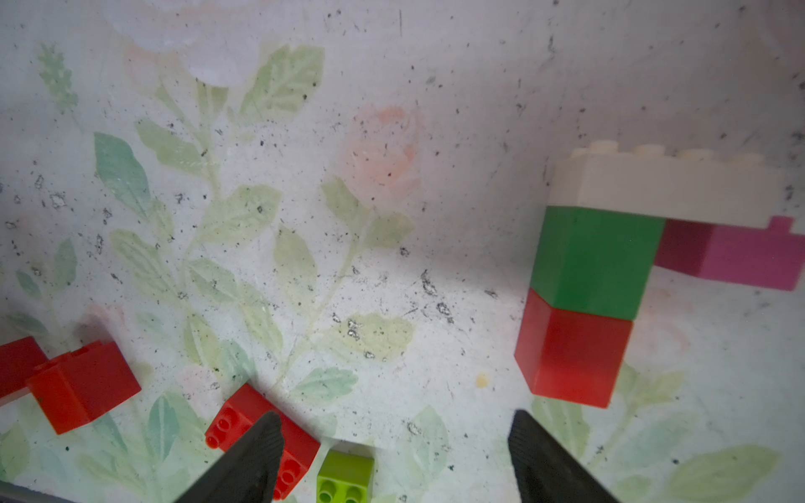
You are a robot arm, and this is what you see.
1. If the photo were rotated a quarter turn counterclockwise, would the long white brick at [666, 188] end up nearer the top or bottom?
top
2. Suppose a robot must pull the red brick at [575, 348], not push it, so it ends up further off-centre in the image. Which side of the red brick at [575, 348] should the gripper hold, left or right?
right
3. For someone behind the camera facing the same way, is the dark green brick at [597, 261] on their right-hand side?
yes
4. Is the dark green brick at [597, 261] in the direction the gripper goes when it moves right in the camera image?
yes
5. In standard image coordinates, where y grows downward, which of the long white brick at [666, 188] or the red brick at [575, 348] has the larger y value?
the red brick
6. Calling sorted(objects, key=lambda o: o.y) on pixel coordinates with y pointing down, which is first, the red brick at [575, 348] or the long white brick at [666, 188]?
the long white brick
